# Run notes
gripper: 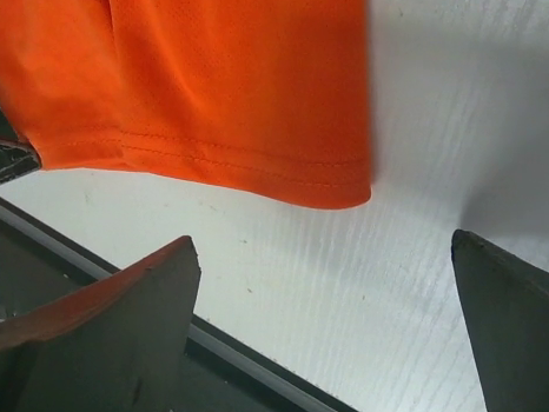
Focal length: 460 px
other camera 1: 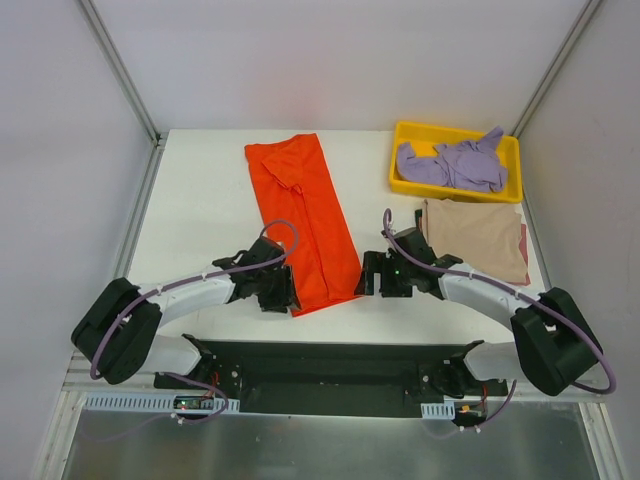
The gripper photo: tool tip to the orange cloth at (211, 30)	3 inches
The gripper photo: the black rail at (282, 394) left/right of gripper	Left
